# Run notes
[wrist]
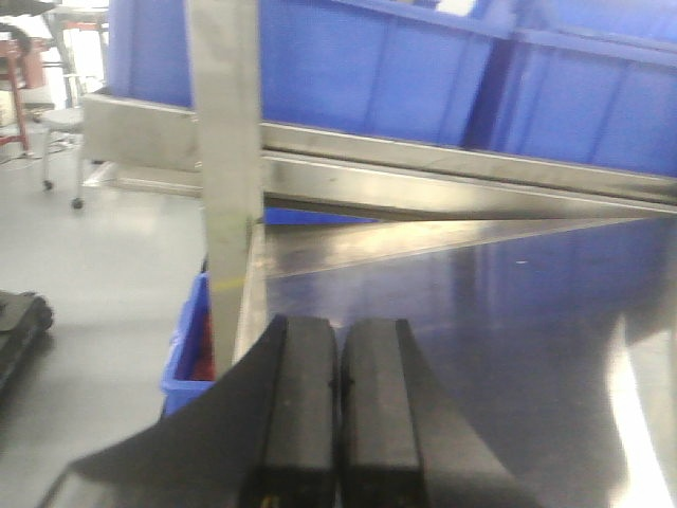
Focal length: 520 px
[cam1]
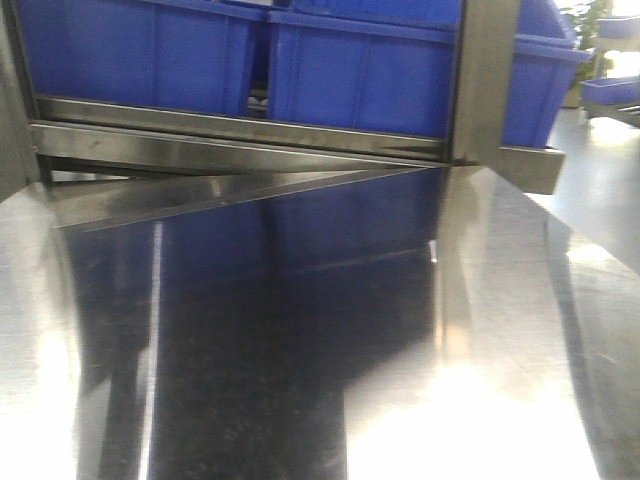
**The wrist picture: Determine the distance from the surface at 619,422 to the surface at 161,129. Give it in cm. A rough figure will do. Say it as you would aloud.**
Forty-nine centimetres.

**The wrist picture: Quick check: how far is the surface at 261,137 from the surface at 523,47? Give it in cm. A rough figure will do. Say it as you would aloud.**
Thirty-three centimetres.

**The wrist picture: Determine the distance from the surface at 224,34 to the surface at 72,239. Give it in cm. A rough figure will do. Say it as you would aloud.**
Two hundred ten centimetres.

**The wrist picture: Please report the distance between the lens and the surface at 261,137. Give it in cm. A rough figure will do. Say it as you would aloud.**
Fifty-nine centimetres.

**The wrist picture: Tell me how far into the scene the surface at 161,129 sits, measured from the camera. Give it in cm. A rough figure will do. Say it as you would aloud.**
Fifty-six centimetres.

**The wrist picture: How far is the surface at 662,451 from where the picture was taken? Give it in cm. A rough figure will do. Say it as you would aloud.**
Thirty-one centimetres.

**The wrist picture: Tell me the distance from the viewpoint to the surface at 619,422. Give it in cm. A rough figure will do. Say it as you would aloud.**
Thirty-two centimetres.

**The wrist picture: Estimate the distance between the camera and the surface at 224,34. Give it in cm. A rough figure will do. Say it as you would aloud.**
Fifty centimetres.

